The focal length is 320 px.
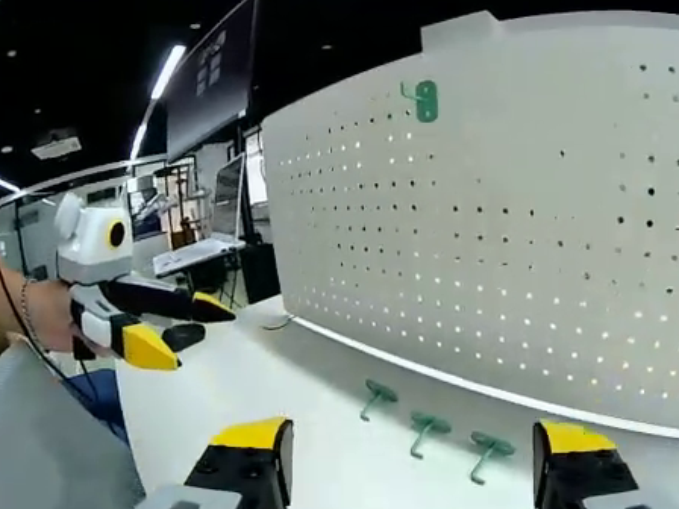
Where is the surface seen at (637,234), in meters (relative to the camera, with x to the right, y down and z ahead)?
(0.224, -0.021, 0.166)

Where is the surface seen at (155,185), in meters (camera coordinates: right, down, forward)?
(-3.376, -1.249, 5.016)

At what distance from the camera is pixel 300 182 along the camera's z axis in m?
0.479

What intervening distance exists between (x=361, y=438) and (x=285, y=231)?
0.358 meters

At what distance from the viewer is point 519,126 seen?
0.742 feet

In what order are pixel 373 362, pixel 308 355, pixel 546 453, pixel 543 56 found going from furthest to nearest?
1. pixel 308 355
2. pixel 373 362
3. pixel 543 56
4. pixel 546 453

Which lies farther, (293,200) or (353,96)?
(293,200)

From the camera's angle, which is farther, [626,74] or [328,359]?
[328,359]

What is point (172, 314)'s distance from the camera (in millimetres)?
286

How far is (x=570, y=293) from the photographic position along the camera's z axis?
220 mm

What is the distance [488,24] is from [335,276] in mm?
2993

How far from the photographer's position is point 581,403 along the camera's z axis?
0.727ft

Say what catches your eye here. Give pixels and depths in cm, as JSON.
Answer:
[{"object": "loose hooks", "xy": [426, 432], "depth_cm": 26.6}]

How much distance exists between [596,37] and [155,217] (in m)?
5.288

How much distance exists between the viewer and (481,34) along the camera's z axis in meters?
2.213

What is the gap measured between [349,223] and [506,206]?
20.8 centimetres

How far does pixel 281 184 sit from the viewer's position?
52.4 cm

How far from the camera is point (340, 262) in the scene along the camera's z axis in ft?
1.464
